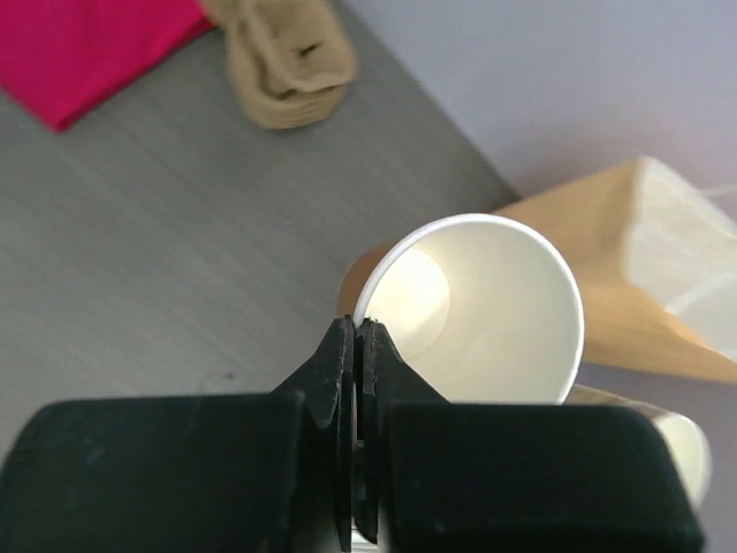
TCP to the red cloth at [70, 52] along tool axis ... 345 mm.
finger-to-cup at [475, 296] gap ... 75 mm.
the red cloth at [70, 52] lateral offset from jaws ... 279 mm to the left.
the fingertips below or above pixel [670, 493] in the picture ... Above.
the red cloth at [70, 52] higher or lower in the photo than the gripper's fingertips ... Higher.
